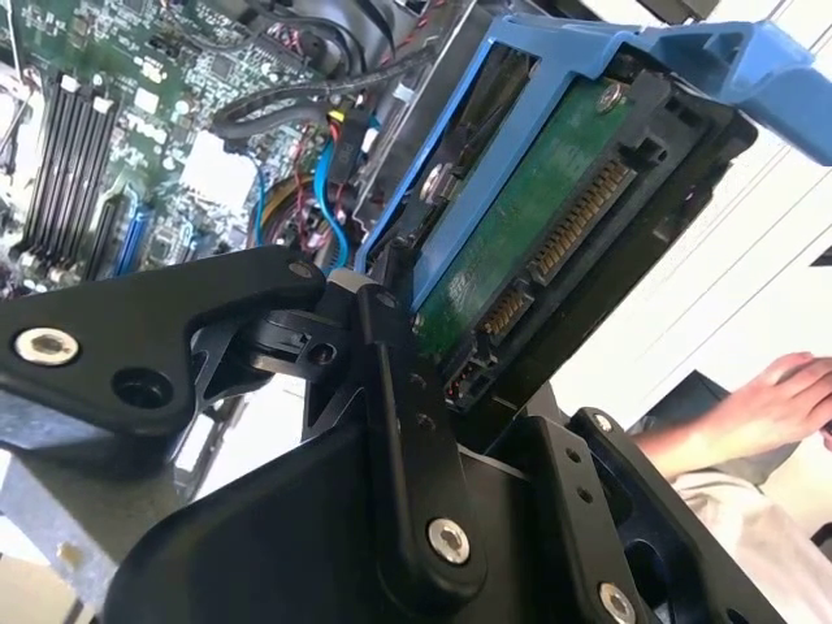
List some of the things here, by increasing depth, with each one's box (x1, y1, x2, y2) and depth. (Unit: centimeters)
black cable: [212, 99, 329, 140], 17.8 cm
black cable: [212, 46, 436, 139], 20.1 cm
blue cable: [313, 142, 348, 269], 26.9 cm
black cable: [244, 0, 367, 74], 32.2 cm
green motherboard: [0, 0, 311, 269], 34.1 cm

